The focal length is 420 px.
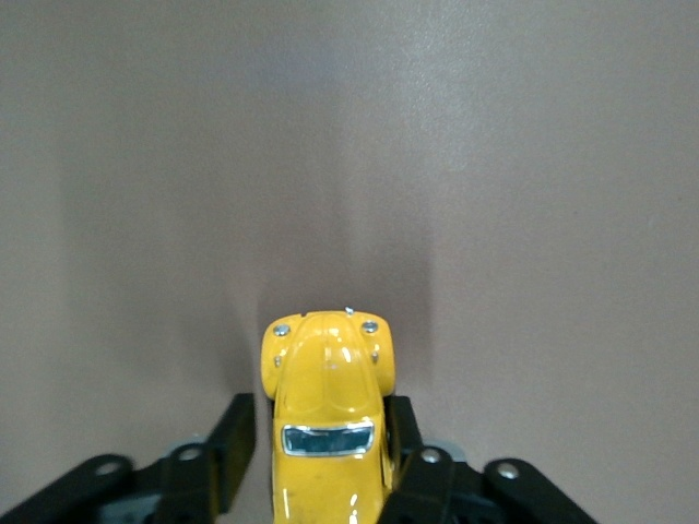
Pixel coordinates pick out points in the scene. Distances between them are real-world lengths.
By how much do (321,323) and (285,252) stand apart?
0.127 feet

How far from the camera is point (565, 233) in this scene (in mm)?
163

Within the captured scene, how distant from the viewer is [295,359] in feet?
0.428

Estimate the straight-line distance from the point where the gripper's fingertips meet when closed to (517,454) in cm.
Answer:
7.7

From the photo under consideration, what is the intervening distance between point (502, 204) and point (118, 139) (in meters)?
0.150

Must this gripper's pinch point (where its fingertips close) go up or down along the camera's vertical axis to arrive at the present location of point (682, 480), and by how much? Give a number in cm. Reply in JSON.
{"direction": "down", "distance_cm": 2.6}

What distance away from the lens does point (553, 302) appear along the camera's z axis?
16.3 cm

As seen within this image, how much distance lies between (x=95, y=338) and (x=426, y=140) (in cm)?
14.9

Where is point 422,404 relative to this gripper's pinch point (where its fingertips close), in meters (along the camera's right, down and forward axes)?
(0.038, -0.005, 0.000)

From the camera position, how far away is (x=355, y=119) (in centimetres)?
16.1

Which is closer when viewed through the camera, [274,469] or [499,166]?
[274,469]

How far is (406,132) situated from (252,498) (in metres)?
0.154

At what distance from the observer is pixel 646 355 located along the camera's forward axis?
0.538ft

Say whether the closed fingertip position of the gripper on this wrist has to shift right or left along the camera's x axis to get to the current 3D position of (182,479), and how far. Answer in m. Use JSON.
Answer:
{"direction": "left", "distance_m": 0.031}

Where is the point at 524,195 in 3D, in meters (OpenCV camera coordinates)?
(0.066, -0.026, 0.162)

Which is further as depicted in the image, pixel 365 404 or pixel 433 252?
pixel 433 252

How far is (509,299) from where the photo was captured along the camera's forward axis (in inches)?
6.42

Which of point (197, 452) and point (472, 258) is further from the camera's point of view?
point (472, 258)

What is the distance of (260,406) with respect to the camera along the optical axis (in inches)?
6.46

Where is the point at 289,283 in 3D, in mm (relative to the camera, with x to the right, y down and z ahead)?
(-24, 8, 163)

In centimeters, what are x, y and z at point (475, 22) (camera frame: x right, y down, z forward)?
(4.7, -9.2, 16.0)

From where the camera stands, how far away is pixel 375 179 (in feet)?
0.530

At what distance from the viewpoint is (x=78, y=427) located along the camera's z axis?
0.164 m

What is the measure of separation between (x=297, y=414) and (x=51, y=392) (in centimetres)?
10.7

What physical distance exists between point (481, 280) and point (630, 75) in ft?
0.320
